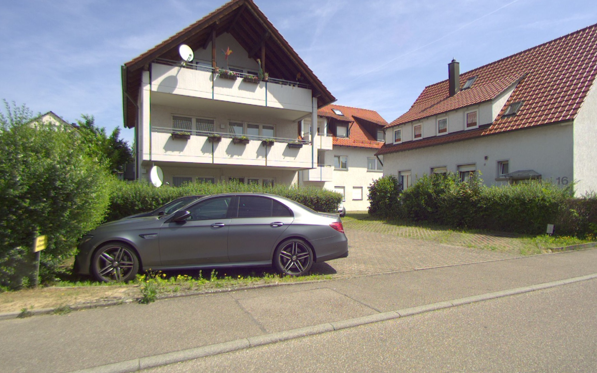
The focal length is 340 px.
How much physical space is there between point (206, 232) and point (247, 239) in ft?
2.28

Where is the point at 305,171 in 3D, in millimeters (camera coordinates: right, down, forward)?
(570, -1225, 29343)

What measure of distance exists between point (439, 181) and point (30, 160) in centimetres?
1541

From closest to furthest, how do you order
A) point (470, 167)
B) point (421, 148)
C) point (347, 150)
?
1. point (470, 167)
2. point (421, 148)
3. point (347, 150)

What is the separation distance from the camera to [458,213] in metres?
14.6

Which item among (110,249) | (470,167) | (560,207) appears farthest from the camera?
(470,167)

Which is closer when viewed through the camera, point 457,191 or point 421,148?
point 457,191

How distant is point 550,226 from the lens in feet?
38.3

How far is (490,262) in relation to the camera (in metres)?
7.26

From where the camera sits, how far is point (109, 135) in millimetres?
22508

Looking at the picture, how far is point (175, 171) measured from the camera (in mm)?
16129

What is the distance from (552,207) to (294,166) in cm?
1117

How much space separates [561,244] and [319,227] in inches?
310

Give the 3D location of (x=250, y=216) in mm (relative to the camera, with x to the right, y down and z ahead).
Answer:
(-854, 512, 5922)

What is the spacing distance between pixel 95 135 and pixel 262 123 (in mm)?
12631

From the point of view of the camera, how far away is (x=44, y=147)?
4.96 m

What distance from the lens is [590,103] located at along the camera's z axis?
561 inches

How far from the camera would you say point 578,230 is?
11.0 meters

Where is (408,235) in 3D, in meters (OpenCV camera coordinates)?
(3.88, 1.69, 11.83)

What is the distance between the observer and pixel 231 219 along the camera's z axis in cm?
575

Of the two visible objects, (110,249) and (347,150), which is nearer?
(110,249)

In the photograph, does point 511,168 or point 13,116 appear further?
point 511,168

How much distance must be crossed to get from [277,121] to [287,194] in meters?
5.42
